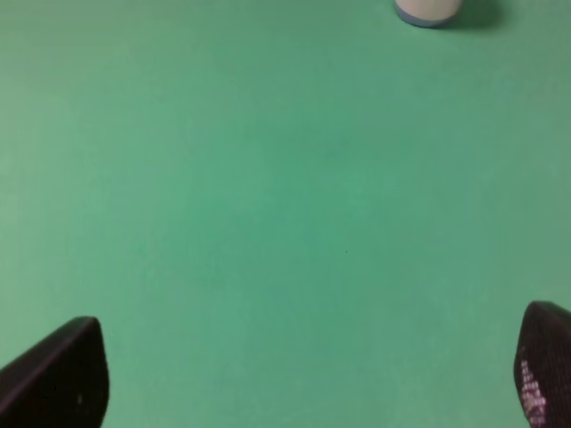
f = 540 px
please estimate depth for the point at 532,256
[A] 391mm
[B] 267mm
[C] 572mm
A
please estimate depth for the point at 317,60
[A] 287mm
[B] 490mm
B
please estimate depth for the point at 541,191
[A] 875mm
[B] 421mm
B
please estimate depth for the point at 79,343
[A] 51mm
[B] 100mm
B
please estimate depth for the point at 130,324
[A] 644mm
[B] 359mm
[C] 1156mm
B
please estimate depth for the point at 393,265
[A] 635mm
[B] 385mm
B
Checking: how far is the point at 117,253 from my camera right now?
[A] 179mm
[B] 830mm
[C] 386mm
C
